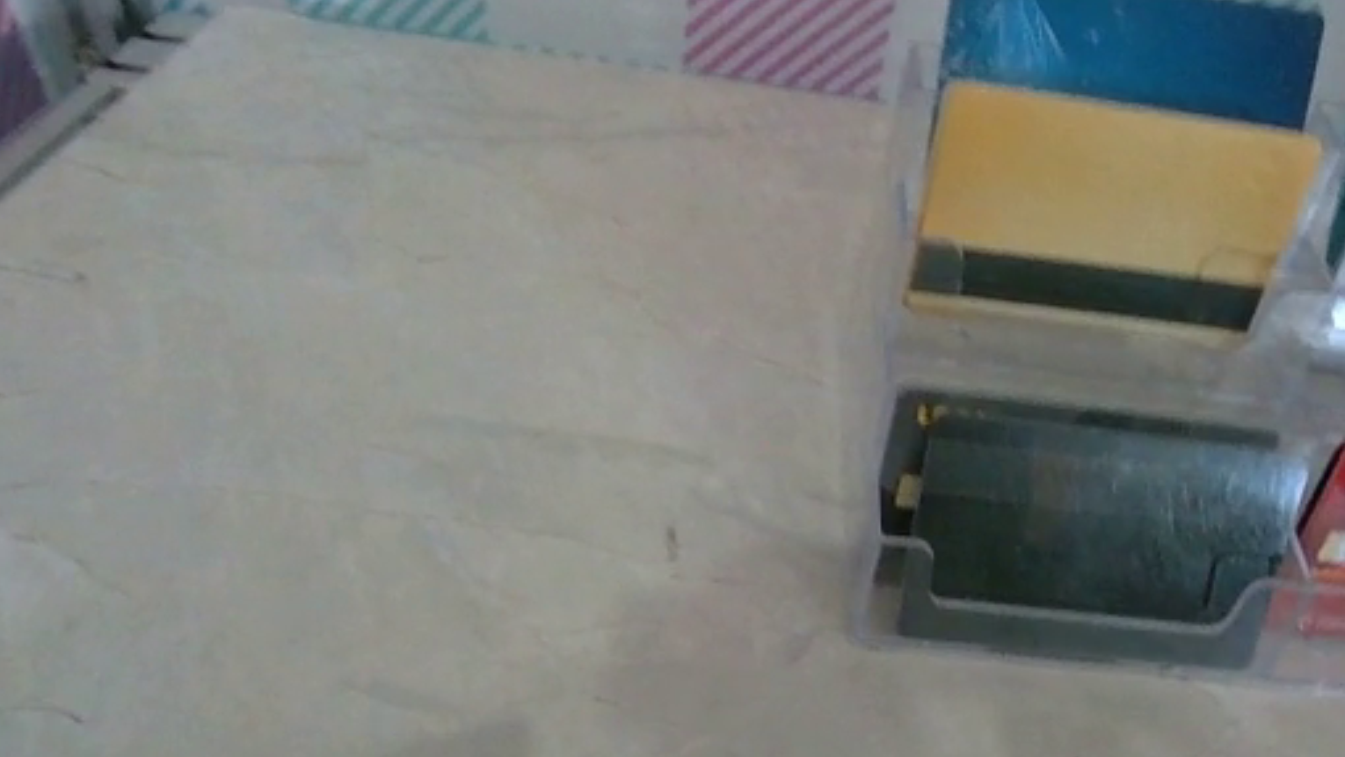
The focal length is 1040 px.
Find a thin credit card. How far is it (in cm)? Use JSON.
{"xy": [1021, 27], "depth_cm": 23.4}
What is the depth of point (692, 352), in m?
0.307
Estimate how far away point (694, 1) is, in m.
0.440
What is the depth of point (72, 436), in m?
0.255
